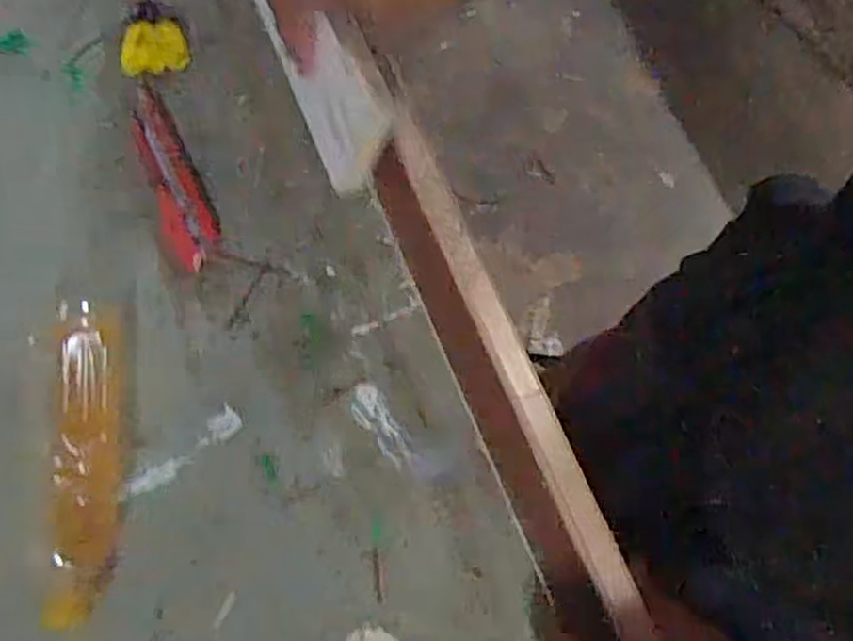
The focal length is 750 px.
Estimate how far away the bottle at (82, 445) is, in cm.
46.7
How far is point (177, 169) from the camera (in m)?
0.545
